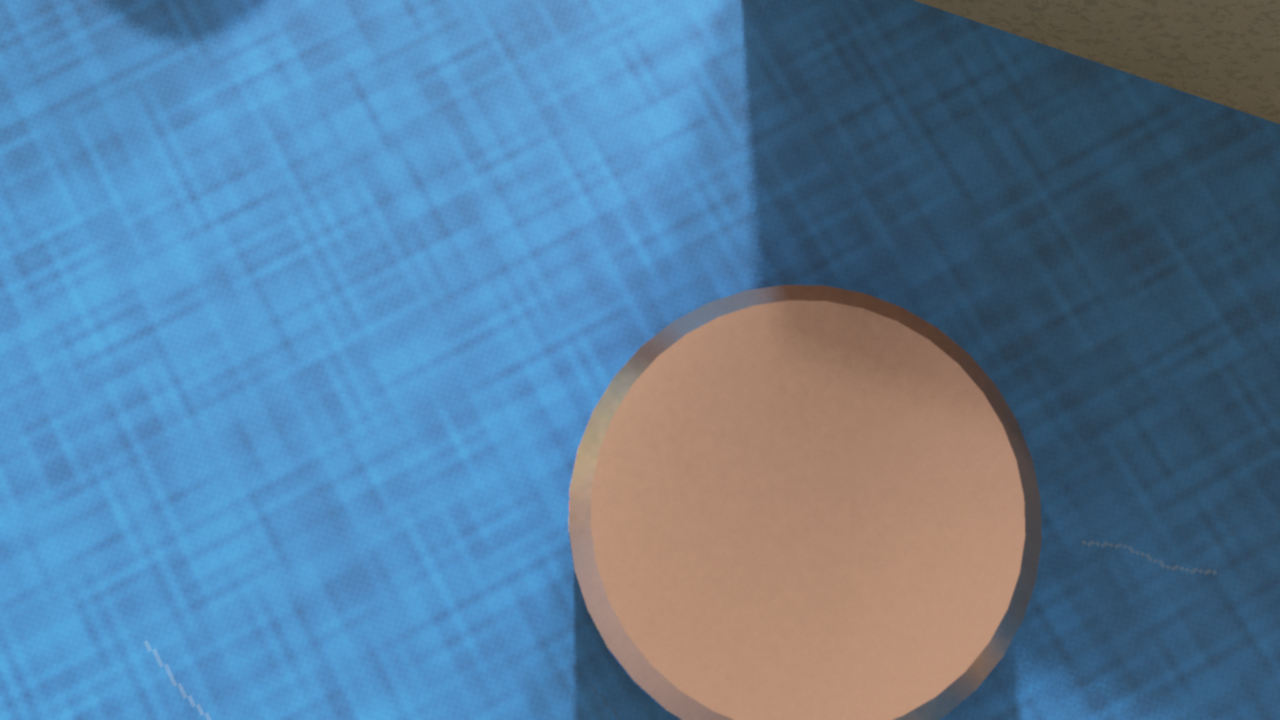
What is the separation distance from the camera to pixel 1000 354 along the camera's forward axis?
309 mm

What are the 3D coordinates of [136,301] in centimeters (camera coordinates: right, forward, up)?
(-10.3, 31.0, 1.2)

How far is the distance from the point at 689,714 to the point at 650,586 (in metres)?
0.023

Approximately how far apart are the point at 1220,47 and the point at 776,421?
120mm

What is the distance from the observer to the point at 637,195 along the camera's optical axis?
316mm

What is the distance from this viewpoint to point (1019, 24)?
31.9cm

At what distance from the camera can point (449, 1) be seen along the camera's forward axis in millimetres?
325

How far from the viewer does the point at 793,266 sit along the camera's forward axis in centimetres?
31.3

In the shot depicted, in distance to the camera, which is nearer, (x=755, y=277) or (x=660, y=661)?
(x=660, y=661)

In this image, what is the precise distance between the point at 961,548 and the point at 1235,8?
0.116 metres

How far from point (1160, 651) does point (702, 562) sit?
0.325ft

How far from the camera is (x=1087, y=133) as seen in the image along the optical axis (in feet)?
1.048

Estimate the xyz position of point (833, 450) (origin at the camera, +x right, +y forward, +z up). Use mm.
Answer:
(34, 269, -16)

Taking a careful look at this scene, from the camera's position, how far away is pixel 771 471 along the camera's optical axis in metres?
0.268

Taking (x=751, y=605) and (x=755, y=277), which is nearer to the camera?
(x=751, y=605)

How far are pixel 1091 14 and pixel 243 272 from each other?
18.1cm

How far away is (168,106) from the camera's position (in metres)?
0.319

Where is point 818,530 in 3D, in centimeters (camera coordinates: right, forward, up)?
(3.1, 26.6, -3.0)

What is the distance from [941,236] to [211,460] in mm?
156

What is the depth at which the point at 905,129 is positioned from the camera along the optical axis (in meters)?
0.319

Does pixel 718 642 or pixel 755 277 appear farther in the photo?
pixel 755 277
